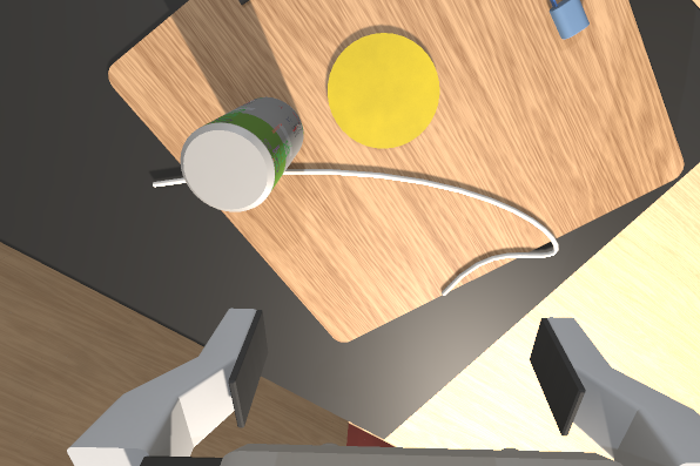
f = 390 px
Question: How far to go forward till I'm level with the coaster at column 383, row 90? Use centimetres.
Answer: 27.5

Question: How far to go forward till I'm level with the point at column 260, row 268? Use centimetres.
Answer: 27.2

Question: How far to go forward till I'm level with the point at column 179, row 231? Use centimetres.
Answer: 27.4

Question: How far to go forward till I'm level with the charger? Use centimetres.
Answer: 26.5

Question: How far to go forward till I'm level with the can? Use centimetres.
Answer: 15.6

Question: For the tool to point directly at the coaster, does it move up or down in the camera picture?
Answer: up

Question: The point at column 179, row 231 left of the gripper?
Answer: yes

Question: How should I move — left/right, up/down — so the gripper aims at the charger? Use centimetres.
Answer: right by 14.8, up by 9.2

